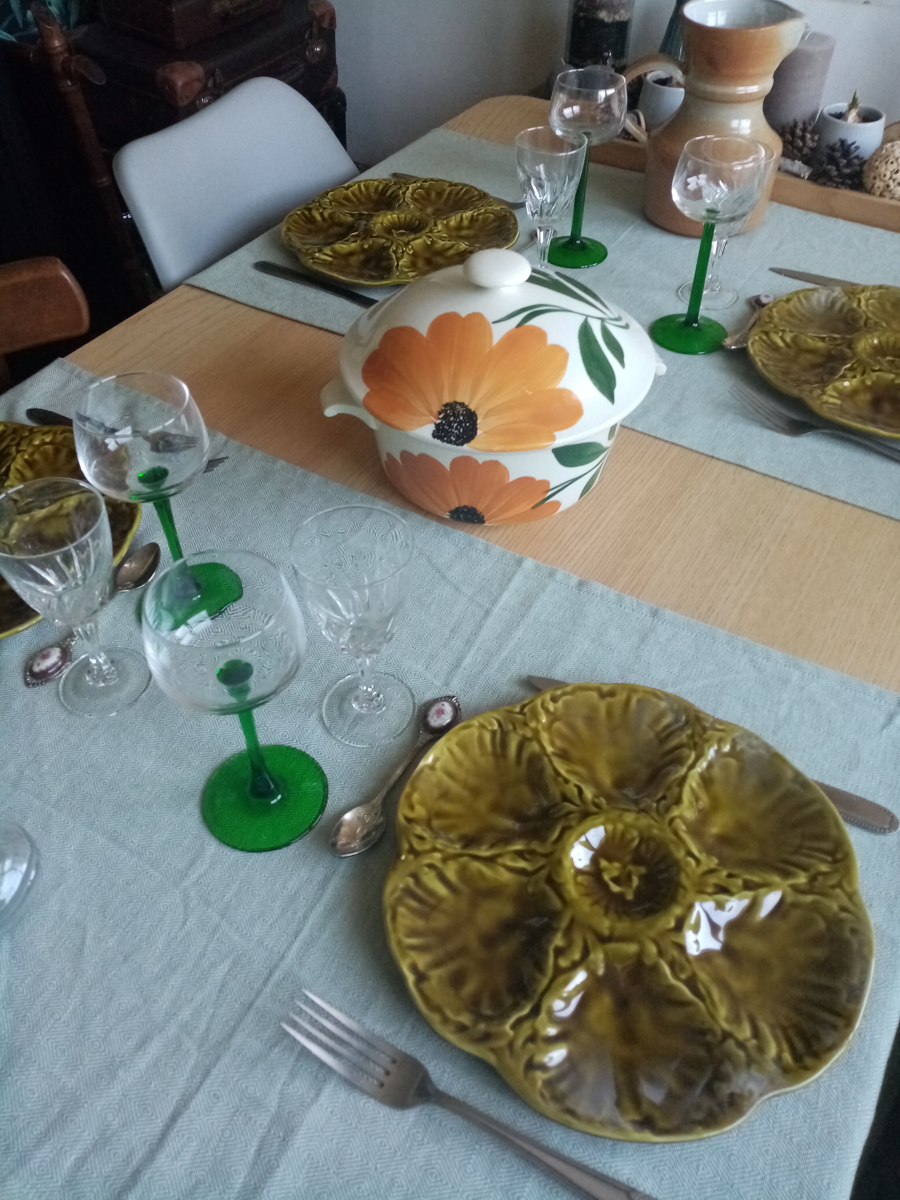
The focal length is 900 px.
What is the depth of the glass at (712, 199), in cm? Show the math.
Endpoints: (729, 135), (676, 352)
True span ≈ 20.0 cm
Span in the image = √((729 − 676)² + (352 − 135)²) = 223 px
Distance = focal length × true span ÷ span in the image = 900 × 20.0 ÷ 223 = 80.7 cm
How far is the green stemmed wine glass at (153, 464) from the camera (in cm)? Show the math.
Endpoints: (121, 374), (184, 622)
True span ≈ 16.0 cm
Span in the image = √((184 − 121)² + (622 − 374)²) = 256 px
Distance = focal length × true span ÷ span in the image = 900 × 16.0 ÷ 256 = 56.2 cm
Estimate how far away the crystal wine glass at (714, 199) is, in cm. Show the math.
Endpoints: (730, 135), (678, 353)
True span ≈ 20.0 cm
Span in the image = √((730 − 678)² + (353 − 135)²) = 224 px
Distance = focal length × true span ÷ span in the image = 900 × 20.0 ÷ 224 = 80.4 cm
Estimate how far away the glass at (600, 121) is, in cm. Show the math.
Endpoints: (594, 66), (569, 267)
True span ≈ 20.6 cm
Span in the image = √((594 − 569)² + (267 − 66)²) = 203 px
Distance = focal length × true span ÷ span in the image = 900 × 20.6 ÷ 203 = 91.3 cm
